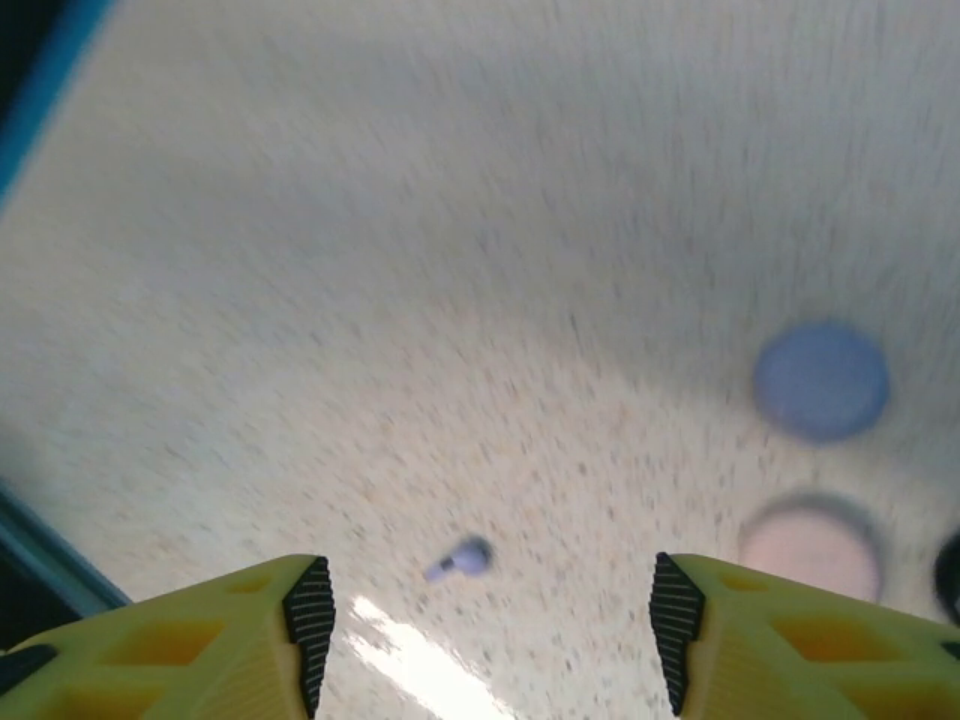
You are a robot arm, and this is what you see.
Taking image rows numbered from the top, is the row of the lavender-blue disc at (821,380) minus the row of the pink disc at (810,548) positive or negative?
negative
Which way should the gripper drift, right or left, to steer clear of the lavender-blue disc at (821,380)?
left
